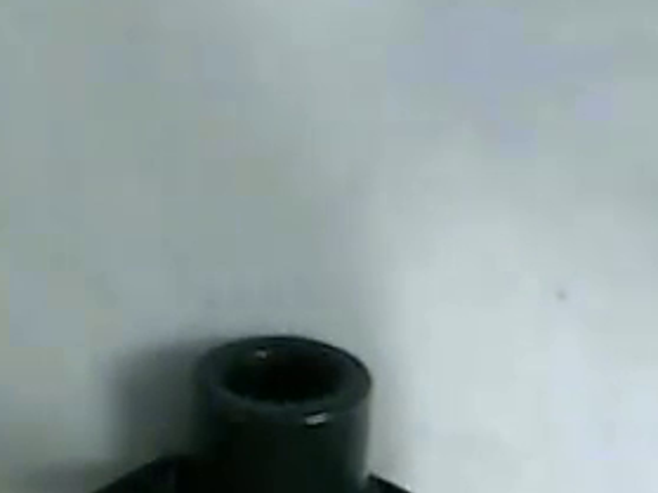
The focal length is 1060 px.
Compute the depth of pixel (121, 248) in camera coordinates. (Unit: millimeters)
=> 130
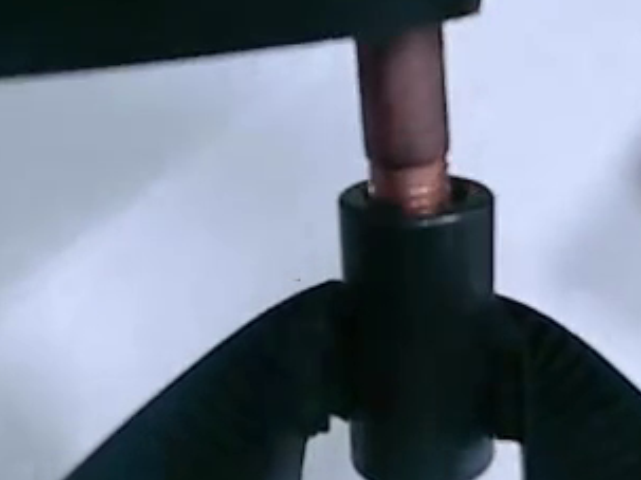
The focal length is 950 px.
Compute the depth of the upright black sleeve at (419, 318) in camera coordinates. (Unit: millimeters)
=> 130
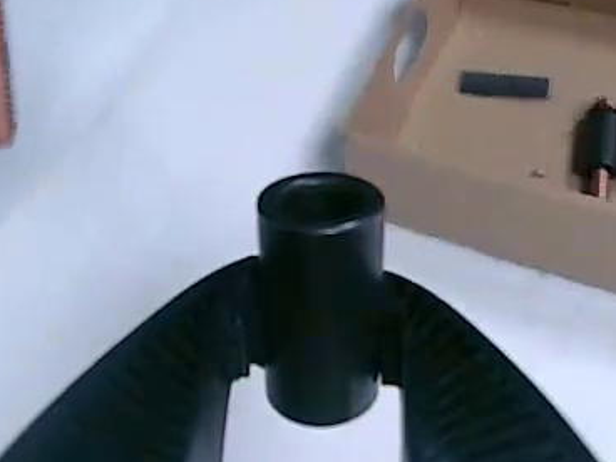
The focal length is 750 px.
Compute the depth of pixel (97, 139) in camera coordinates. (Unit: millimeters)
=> 460
